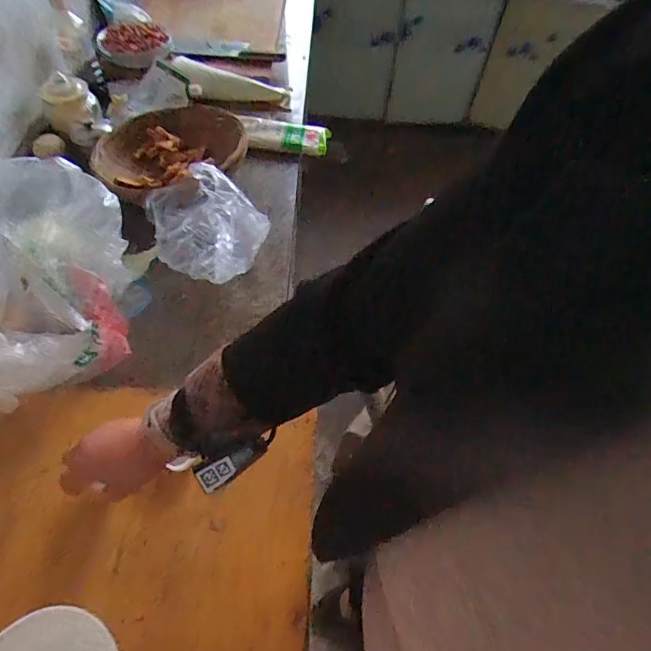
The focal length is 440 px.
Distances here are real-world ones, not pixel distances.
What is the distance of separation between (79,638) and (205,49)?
136.3cm

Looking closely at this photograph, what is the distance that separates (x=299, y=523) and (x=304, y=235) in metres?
0.943

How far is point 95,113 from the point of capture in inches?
38.17

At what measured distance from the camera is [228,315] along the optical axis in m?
0.736

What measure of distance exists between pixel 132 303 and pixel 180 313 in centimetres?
9.1

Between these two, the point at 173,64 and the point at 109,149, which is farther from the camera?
the point at 173,64

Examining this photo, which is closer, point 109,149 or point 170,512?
point 170,512

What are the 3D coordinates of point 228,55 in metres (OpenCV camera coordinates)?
(-0.270, -0.749, 1.216)

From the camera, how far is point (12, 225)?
24.22 inches

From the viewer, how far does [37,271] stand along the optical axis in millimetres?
605

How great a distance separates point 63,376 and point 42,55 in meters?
0.828

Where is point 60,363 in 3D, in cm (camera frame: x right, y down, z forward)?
(-33.7, 4.9, 55.8)

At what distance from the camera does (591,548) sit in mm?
138

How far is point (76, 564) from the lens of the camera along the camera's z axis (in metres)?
0.464

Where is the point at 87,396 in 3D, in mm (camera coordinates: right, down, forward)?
(-314, 94, 580)

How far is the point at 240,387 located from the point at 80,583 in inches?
11.25

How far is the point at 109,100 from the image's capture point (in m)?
1.041

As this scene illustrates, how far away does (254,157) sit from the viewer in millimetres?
930

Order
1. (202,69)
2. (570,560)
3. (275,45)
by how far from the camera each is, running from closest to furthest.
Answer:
1. (570,560)
2. (202,69)
3. (275,45)

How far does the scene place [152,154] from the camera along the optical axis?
36.53 inches

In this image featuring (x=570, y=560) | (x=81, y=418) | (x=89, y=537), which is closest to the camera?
(x=570, y=560)

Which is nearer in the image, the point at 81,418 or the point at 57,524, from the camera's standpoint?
the point at 57,524

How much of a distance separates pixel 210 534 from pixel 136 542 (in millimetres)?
78
